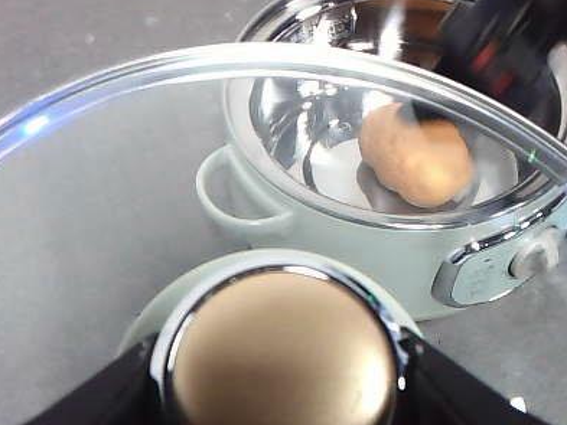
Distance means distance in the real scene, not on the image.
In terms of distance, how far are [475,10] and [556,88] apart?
3.92 inches

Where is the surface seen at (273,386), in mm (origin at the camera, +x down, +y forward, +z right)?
(28, 104, -2)

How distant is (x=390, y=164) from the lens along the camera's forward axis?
443 millimetres

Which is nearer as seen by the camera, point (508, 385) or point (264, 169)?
point (264, 169)

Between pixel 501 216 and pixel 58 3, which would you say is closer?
pixel 501 216

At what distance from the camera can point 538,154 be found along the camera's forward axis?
0.569 ft

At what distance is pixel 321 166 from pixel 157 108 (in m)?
0.190

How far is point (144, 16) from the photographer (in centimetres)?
69.3

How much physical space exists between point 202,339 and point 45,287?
43.9 cm

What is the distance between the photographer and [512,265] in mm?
398

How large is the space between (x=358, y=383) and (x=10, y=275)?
471 mm

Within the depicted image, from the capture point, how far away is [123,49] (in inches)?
26.14

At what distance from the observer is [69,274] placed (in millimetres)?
514

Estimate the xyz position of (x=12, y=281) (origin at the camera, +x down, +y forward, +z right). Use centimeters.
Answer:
(5.4, 51.4, -21.3)

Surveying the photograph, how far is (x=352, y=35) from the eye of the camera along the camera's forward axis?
0.498m

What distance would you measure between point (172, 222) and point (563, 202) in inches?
11.56

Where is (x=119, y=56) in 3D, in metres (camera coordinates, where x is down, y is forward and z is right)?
(-0.156, 0.658, -0.165)

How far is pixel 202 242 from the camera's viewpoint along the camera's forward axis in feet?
1.702

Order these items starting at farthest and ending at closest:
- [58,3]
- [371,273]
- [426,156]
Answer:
[58,3]
[426,156]
[371,273]

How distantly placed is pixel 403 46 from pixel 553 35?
0.559 ft

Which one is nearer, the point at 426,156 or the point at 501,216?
the point at 501,216

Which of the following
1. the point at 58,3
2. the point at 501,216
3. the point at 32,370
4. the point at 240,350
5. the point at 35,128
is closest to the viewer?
the point at 240,350

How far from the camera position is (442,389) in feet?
0.332
